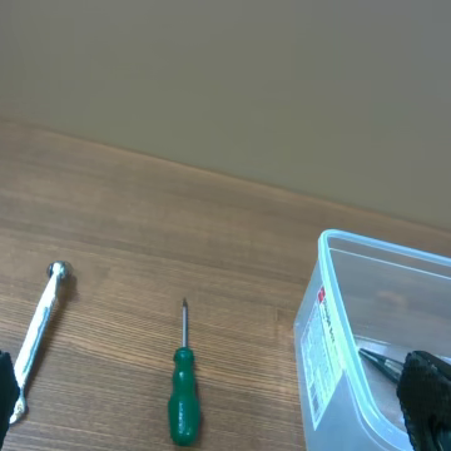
**Sweeping your gaze down the frame from its upper edge, which would you notice first, the thin metal shaft at pixel (183,318) or the screwdriver at pixel (183,401)?**
the thin metal shaft

**If the box drawn around the screwdriver at pixel (183,401) is expanded until it covers the silver wrench at pixel (58,271) too, which vertical edge of the box stays where it was, the right or left one?**
right

**Knock the silver wrench at pixel (58,271) into the thin metal shaft at pixel (183,318): which way does the thin metal shaft at pixel (183,318) go on camera, right or left?**
right

**Treating the picture as a map oriented with north at the top, which is further south: the thin metal shaft at pixel (183,318) or the screwdriver at pixel (183,401)?**
the screwdriver

